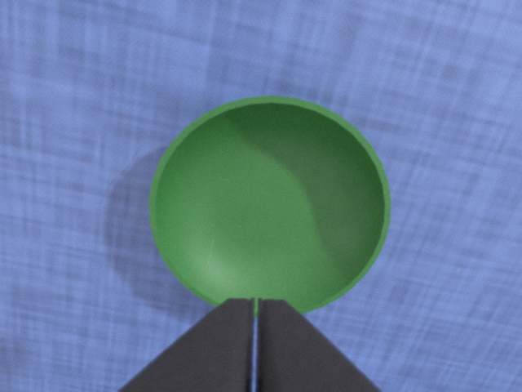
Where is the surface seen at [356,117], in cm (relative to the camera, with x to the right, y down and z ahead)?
(4.8, -4.0, 17.4)

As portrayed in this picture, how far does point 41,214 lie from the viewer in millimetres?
194

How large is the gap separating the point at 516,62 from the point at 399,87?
5.5 cm

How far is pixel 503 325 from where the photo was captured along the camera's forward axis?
0.219 metres

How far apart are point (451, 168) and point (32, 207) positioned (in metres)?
0.231

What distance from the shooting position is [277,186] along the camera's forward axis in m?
0.183

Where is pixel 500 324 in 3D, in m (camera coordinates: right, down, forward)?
(0.152, 0.081, 0.219)

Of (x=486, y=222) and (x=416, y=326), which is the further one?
(x=416, y=326)

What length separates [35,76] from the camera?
0.168 metres

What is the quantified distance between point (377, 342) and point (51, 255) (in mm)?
210

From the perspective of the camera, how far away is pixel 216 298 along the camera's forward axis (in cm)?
18.5

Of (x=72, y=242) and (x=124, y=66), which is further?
(x=72, y=242)

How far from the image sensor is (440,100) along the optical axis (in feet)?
0.560

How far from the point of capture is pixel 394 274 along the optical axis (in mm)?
206

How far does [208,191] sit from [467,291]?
168 millimetres

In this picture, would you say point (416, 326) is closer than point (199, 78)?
No

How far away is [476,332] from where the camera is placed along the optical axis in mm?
221
